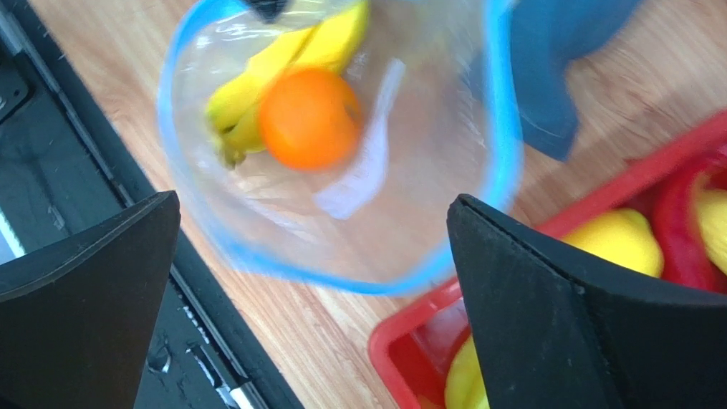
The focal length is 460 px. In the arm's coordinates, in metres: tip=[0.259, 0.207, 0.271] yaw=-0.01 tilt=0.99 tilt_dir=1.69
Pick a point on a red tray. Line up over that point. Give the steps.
Red tray: at (408, 350)
Spot straight below the gripper: (372, 198)
Error right in the picture ≈ 0.027 m
Error up in the picture ≈ -0.118 m
Picture right, in the arm's axes = (cos(yaw), sin(yaw)) = (cos(-0.01), sin(-0.01)) = (1.000, -0.010)
Picture up, in the arm's axes = (-sin(yaw), cos(yaw)) = (0.010, 1.000)
Move = error right * picture right + error up * picture up = 0.027 * (1.000, -0.010) + (-0.118) * (0.010, 1.000) = (0.026, -0.118) m
New position = tip + move = (0.259, 0.207) + (0.026, -0.118) = (0.285, 0.089) m
Distance to move = sqrt(0.026^2 + (-0.118)^2) = 0.121 m
Lined up before moving (within 0.02 m)? 0.121 >= 0.02, so no
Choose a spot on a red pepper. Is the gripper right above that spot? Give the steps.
Red pepper: at (692, 271)
Spot straight below the gripper: (372, 198)
Error right in the picture ≈ 0.216 m
Error up in the picture ≈ -0.051 m
Picture right, in the arm's axes = (cos(yaw), sin(yaw)) = (cos(-0.01), sin(-0.01)) = (1.000, -0.010)
Picture up, in the arm's axes = (-sin(yaw), cos(yaw)) = (0.010, 1.000)
Move = error right * picture right + error up * picture up = 0.216 * (1.000, -0.010) + (-0.051) * (0.010, 1.000) = (0.215, -0.053) m
New position = tip + move = (0.259, 0.207) + (0.215, -0.053) = (0.474, 0.154) m
Distance to move = sqrt(0.215^2 + (-0.053)^2) = 0.221 m
Lined up (within 0.02 m)? 0.221 >= 0.02, so no
